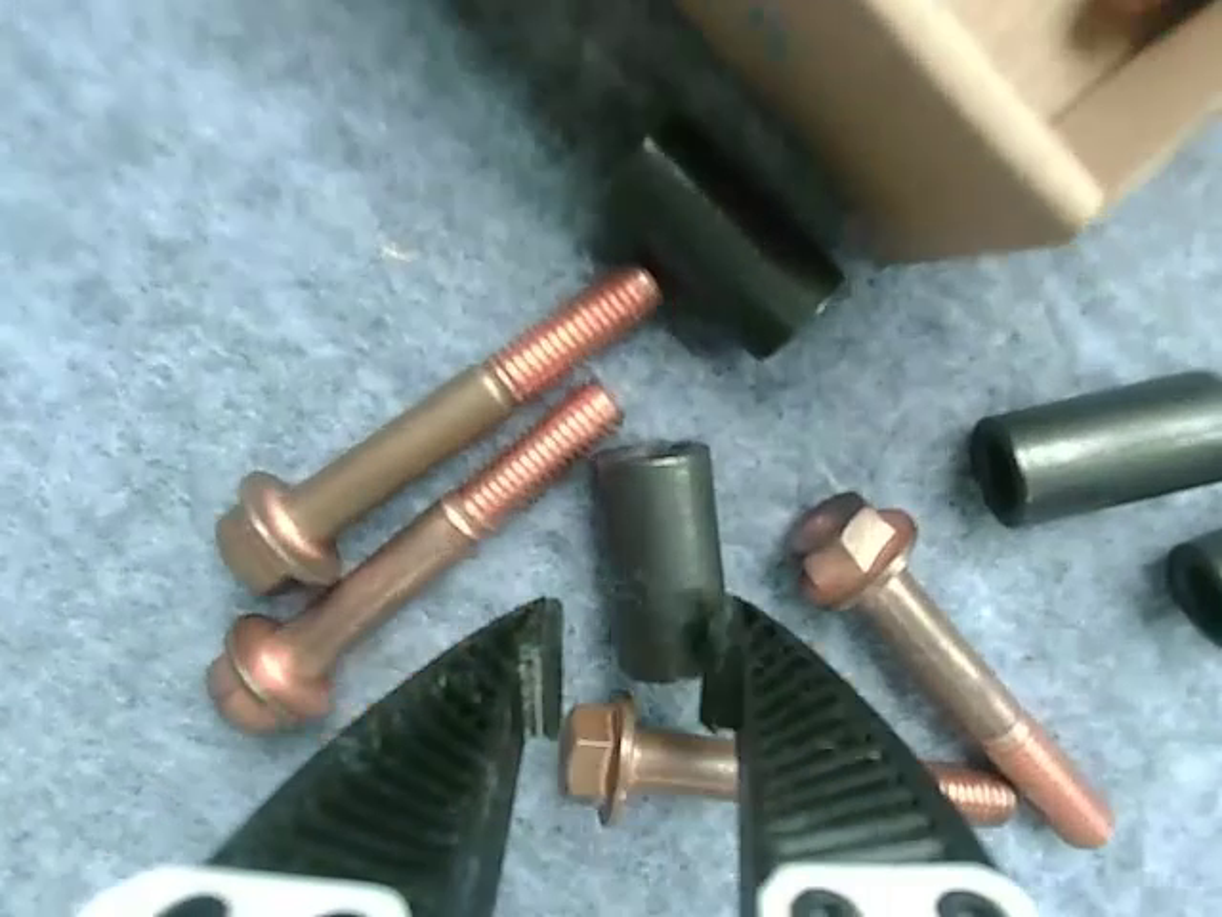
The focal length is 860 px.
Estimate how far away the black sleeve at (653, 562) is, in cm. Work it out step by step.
Real size: about 1.7 cm
Edge pixels: (607, 567), (721, 556)
Size in pixels = sqrt((721 - 607)^2 + (567 - 556)^2) = 115 px
Depth = focal length * real size / size in pixels = 860 * 1.7 / 115 = 12.7 cm
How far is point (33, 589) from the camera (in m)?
0.14
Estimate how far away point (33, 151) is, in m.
0.13
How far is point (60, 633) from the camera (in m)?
0.14
